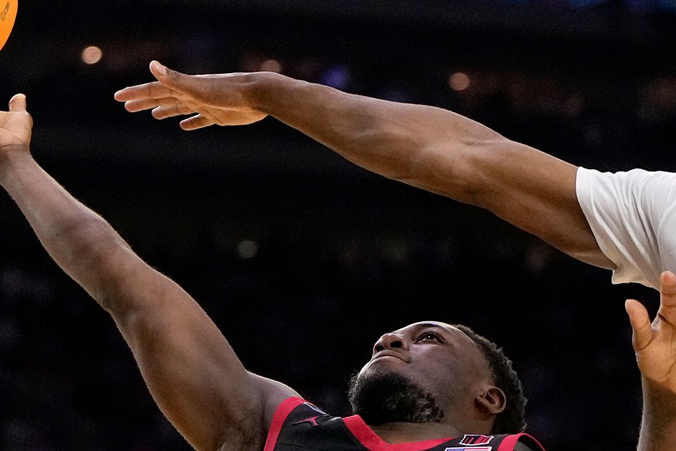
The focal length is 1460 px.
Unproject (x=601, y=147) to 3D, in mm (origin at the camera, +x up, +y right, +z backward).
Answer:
(950, 3205, -17650)

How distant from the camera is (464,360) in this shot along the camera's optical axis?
171 inches

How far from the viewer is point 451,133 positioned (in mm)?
3855

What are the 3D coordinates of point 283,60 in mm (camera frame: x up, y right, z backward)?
(2106, -691, -18959)

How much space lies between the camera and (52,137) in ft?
57.9

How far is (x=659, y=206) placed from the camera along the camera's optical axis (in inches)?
142

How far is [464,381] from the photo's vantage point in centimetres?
430

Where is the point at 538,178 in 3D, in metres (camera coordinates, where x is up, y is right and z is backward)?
(0.12, 0.52, -3.74)

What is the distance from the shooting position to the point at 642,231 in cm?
361

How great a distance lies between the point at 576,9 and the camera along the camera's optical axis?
61.9 feet

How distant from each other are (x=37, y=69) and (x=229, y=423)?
1629 cm

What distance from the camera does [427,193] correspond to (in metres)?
20.0

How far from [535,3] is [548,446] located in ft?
23.0

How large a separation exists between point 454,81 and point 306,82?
49.7ft

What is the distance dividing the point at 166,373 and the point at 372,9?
15.0m

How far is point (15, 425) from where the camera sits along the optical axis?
45.5 feet

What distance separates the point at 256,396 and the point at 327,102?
881mm
